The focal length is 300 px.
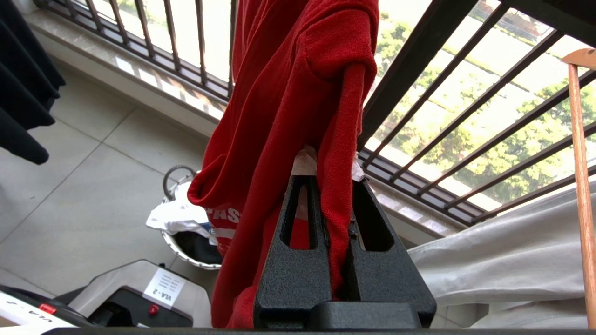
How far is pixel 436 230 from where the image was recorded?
3.967 feet

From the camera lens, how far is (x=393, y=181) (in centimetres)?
120.7

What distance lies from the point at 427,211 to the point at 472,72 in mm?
605

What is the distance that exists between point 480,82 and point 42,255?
62.01 inches

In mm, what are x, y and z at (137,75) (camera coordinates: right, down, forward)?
(-688, -388, 1261)

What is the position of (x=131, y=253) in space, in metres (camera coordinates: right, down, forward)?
(-0.667, 0.336, 1.176)

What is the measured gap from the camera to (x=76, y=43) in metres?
1.272

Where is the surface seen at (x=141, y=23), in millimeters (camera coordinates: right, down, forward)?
(-636, -575, 1197)

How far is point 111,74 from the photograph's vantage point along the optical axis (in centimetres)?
135.5

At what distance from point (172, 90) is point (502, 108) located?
3.903 ft

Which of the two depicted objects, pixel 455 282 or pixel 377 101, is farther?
pixel 377 101

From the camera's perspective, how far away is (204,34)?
1.111 m

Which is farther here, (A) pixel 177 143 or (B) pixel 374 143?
(A) pixel 177 143

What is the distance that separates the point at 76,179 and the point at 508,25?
1582mm

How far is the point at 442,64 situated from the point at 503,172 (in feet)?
1.432

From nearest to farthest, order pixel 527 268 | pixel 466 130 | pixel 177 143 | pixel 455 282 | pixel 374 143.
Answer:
1. pixel 527 268
2. pixel 455 282
3. pixel 466 130
4. pixel 374 143
5. pixel 177 143

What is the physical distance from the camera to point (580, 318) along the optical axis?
0.394m

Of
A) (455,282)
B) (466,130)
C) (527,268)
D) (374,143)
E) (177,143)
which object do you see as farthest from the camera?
(177,143)

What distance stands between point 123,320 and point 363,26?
1.123m

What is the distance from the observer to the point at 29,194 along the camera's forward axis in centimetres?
120.3

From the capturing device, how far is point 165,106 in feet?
4.508

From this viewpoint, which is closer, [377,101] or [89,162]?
[377,101]

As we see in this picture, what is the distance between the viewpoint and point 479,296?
21.89 inches
